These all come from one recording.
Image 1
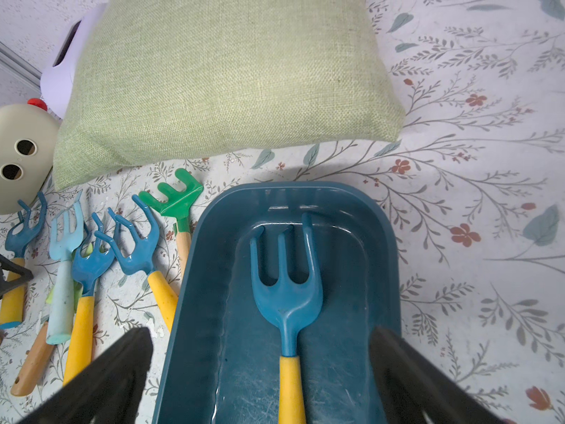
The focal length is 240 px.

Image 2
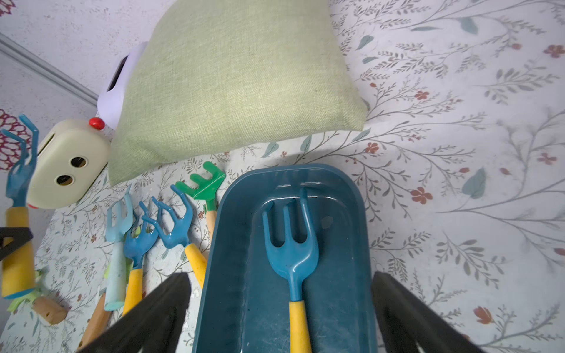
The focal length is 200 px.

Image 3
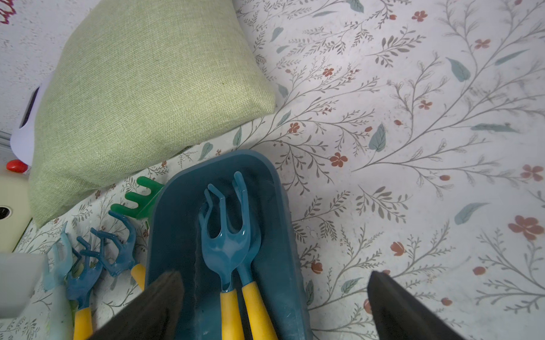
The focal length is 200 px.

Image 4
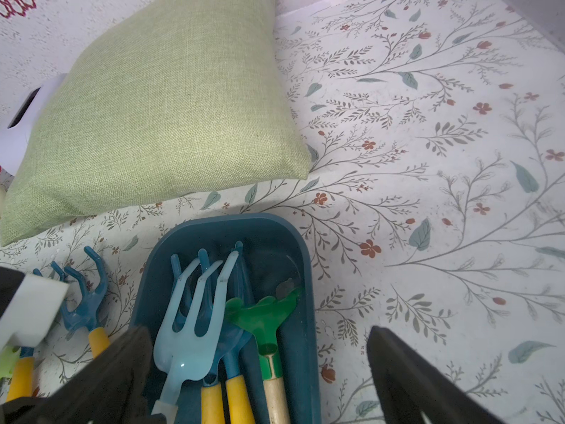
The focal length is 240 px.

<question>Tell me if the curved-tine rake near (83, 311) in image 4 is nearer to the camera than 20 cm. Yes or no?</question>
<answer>No</answer>
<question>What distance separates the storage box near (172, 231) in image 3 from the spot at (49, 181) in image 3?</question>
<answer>~20.1 cm</answer>
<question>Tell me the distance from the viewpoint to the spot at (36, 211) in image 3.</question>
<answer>~31.6 cm</answer>
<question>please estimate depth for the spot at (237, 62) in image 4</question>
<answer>~26.0 cm</answer>
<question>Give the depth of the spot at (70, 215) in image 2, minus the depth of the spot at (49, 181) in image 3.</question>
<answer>21.6 cm</answer>
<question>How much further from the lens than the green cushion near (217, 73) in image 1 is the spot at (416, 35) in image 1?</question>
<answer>~8.8 cm</answer>
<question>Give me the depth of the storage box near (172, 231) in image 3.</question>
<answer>~25.4 cm</answer>
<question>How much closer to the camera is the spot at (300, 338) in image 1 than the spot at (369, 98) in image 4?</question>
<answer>12.5 cm</answer>
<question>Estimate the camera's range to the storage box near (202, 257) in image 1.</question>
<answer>~21.5 cm</answer>
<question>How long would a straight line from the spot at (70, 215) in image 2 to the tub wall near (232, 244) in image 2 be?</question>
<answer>~54.1 cm</answer>
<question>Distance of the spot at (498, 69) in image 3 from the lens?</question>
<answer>~21.0 cm</answer>
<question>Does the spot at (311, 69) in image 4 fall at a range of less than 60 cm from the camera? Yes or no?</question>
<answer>Yes</answer>
